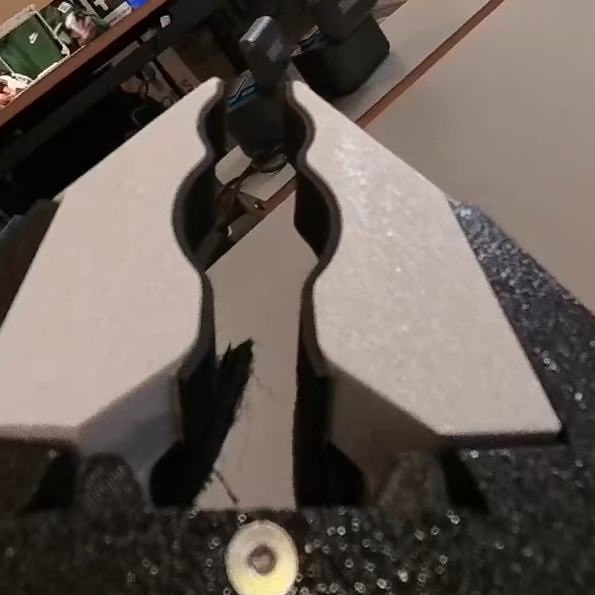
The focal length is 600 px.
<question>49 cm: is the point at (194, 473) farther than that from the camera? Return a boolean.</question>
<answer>False</answer>
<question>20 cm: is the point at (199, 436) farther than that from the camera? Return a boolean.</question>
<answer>True</answer>
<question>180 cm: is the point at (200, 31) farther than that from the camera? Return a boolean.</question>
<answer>True</answer>
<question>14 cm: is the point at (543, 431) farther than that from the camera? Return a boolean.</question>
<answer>False</answer>
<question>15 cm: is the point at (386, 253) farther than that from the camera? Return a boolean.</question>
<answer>False</answer>
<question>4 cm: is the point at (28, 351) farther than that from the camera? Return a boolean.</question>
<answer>True</answer>
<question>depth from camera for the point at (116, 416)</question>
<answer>6.9 cm</answer>
